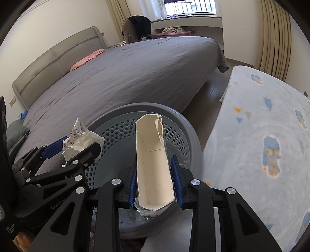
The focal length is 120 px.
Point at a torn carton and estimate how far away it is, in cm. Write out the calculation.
Pixel: (152, 161)
Endpoints: (136, 166), (168, 161)
Size in the image = √((168 − 136)² + (166 − 161)²) = 32 px
True size ≈ 2.6 cm
Depth = focal length × true size ÷ size in the image = 120 × 2.6 ÷ 32 = 9.8 cm
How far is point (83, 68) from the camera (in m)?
0.949
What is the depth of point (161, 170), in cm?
8.9
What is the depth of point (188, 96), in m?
0.592
